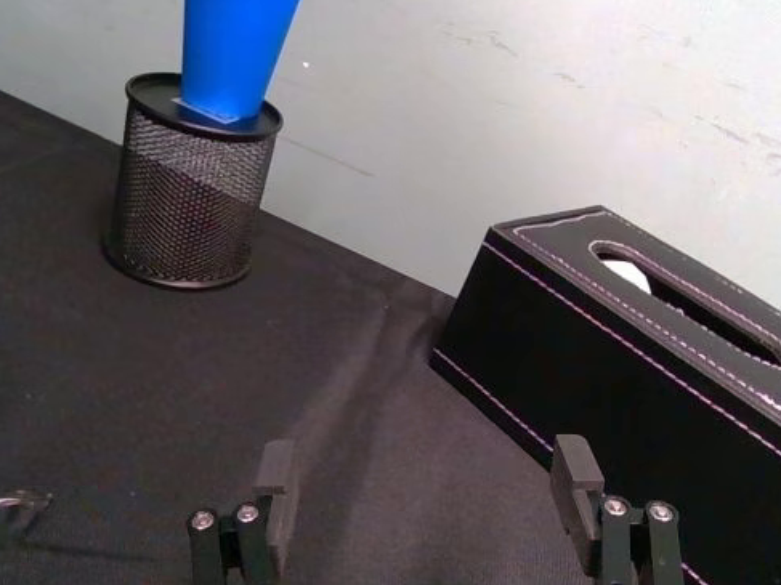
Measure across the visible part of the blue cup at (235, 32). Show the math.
Real span ~ 5.1 cm
Edges: (184, 14), (280, 49)
Span in pixels = sqrt((280 - 184)**2 + (49 - 14)**2) = 102 px
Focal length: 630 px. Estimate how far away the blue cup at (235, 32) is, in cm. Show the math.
Distance = focal length * real span / span in pixels = 630 * 5.1 / 102 = 31.5 cm
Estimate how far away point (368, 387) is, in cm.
33.4
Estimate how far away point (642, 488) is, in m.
0.286
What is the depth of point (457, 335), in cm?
35.0
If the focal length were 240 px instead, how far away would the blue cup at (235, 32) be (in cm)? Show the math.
Distance = focal length * real span / span in pixels = 240 * 5.1 / 102 = 12.0 cm
